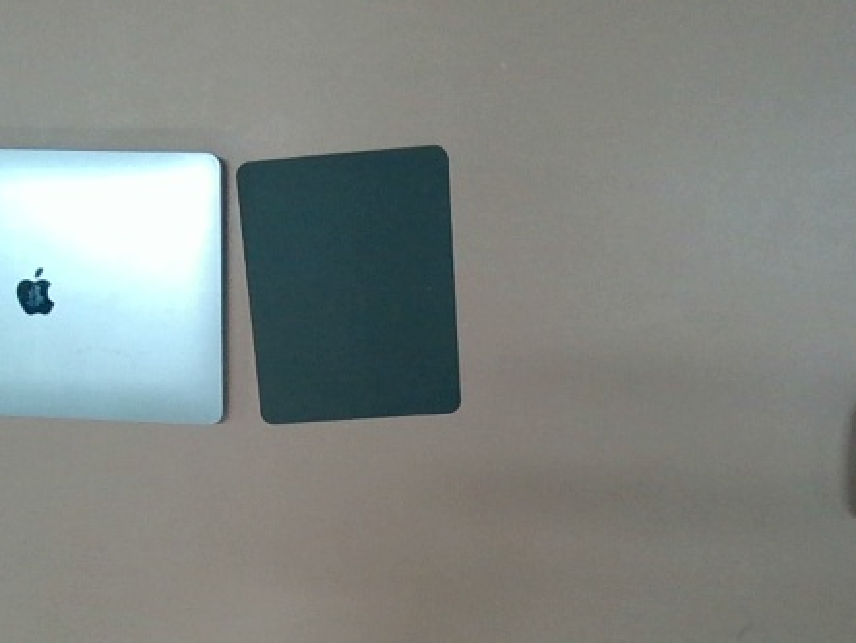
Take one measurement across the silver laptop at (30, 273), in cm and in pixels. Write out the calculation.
Actual span ~ 21.1 cm
Opposite edges: (27, 415), (34, 152)
Apparent span = sqrt((34 - 27)**2 + (415 - 152)**2) = 263 px
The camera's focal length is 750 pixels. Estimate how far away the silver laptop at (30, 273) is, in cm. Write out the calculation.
Distance from the camera = focal length * actual span / apparent span = 750 * 21.1 / 263 = 60.2 cm
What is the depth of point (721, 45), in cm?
54.9
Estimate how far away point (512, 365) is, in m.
0.605
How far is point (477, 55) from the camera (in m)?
0.557
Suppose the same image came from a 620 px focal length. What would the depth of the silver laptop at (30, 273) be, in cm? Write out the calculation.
Distance from the camera = focal length * actual span / apparent span = 620 * 21.1 / 263 = 49.7 cm
